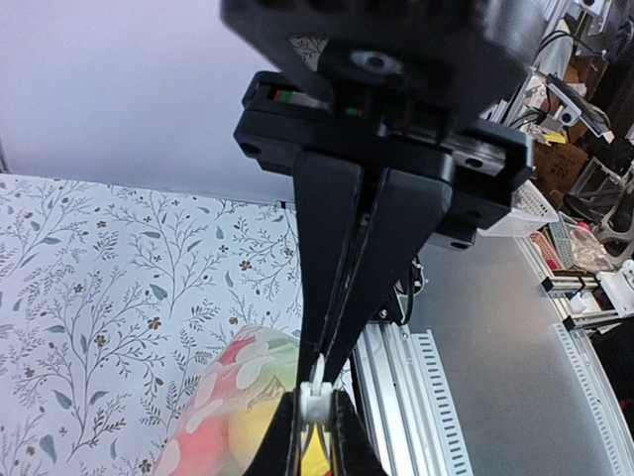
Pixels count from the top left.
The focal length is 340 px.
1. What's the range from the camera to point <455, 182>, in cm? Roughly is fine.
around 11 cm
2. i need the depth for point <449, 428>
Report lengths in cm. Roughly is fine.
around 37 cm
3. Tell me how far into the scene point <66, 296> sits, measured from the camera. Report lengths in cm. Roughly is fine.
around 37 cm
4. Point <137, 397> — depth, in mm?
around 315 mm
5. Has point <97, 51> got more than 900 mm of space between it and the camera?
no
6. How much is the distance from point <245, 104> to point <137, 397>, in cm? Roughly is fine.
around 35 cm
